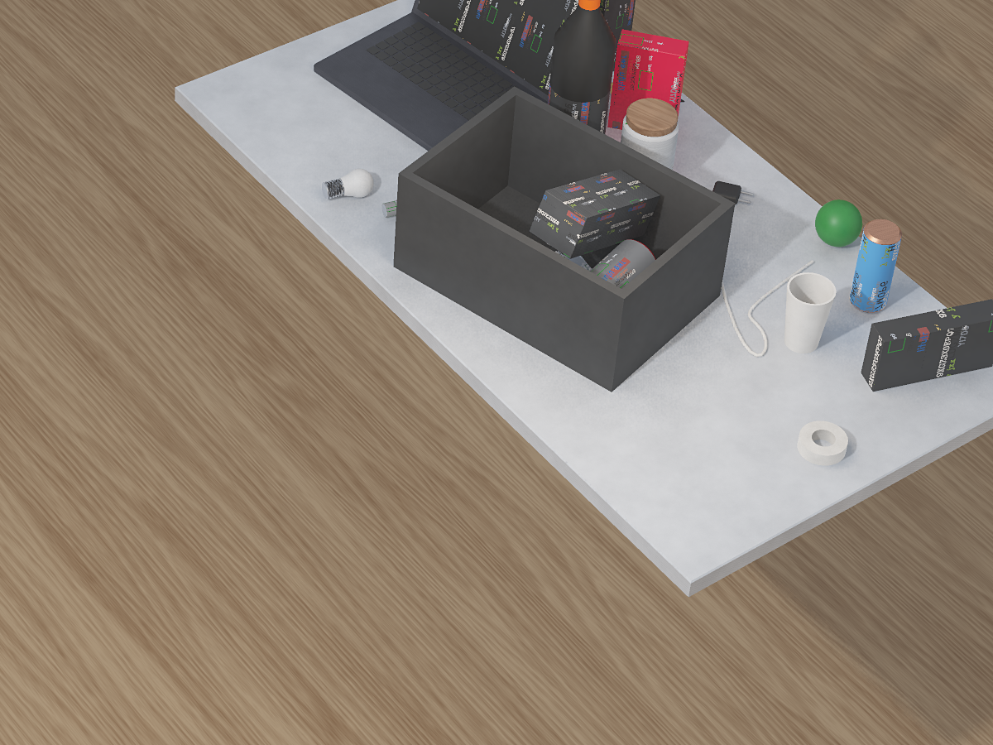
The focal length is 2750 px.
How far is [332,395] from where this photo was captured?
15.626ft

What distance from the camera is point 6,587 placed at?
439.7 cm

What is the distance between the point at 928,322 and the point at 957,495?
1.033m

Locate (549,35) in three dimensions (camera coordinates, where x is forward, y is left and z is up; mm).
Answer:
(4112, -78, 504)

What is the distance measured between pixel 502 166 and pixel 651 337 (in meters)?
0.393

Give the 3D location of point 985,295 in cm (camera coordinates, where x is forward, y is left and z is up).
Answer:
(506.9, -90.1, 14.2)

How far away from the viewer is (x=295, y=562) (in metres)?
4.477

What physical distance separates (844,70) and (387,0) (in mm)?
935

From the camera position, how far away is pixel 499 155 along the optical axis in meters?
3.936

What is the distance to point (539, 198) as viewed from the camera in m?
3.976

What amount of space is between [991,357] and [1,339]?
73.01 inches

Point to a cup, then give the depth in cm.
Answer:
(807, 310), 372.5 cm

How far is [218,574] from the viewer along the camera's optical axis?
4.447 meters

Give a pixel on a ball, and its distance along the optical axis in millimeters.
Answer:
(838,223), 3912 millimeters

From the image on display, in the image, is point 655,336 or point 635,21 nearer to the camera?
point 655,336

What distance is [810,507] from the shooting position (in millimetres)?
3579

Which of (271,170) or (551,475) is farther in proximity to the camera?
(551,475)

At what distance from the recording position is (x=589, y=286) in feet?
11.887

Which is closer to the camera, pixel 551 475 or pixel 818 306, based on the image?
pixel 818 306
